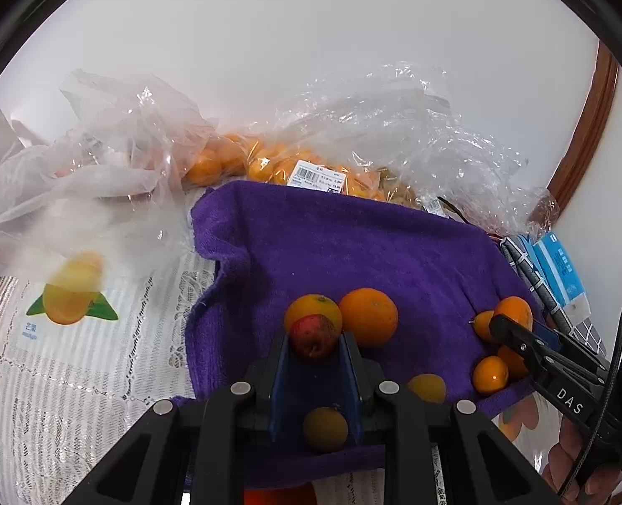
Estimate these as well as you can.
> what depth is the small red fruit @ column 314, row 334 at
around 0.123 metres
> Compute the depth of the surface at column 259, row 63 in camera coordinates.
around 0.262 metres
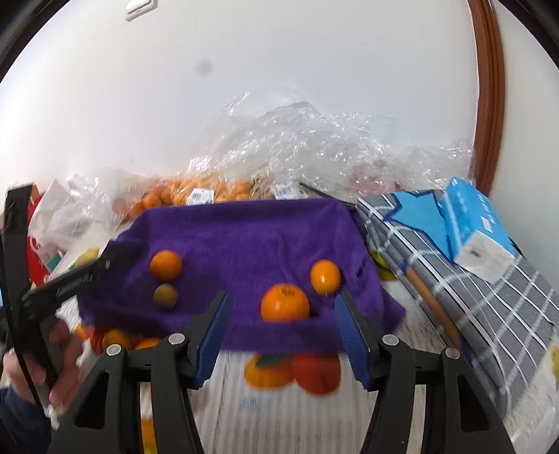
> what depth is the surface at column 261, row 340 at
around 0.168 metres
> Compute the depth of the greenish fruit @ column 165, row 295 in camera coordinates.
around 0.213 metres
